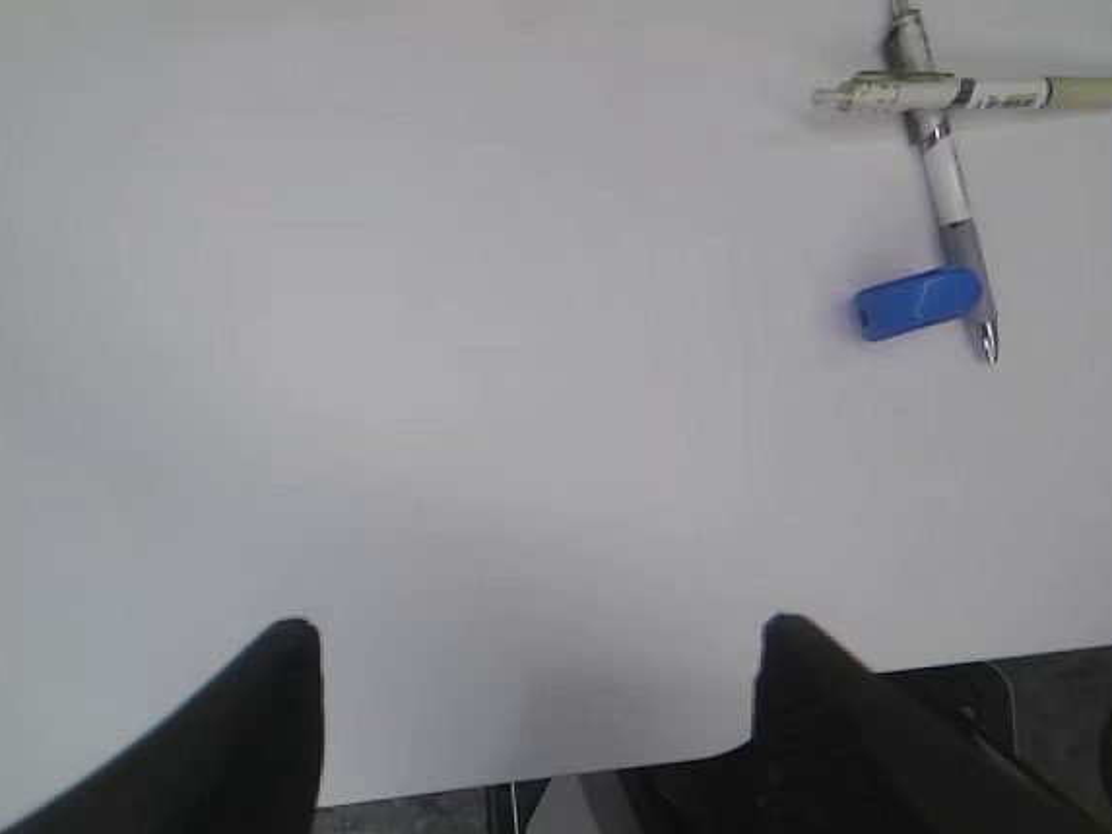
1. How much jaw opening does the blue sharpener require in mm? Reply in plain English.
Maybe 18 millimeters.
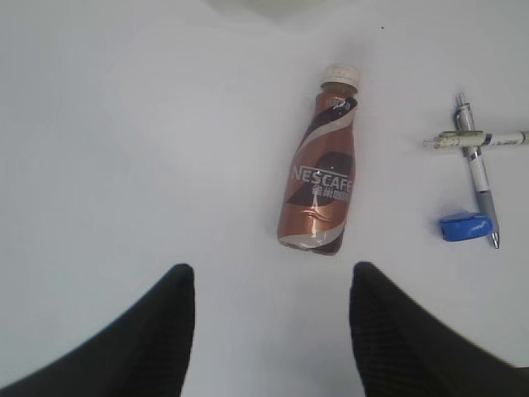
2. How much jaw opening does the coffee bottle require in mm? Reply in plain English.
Maybe 51 millimeters.
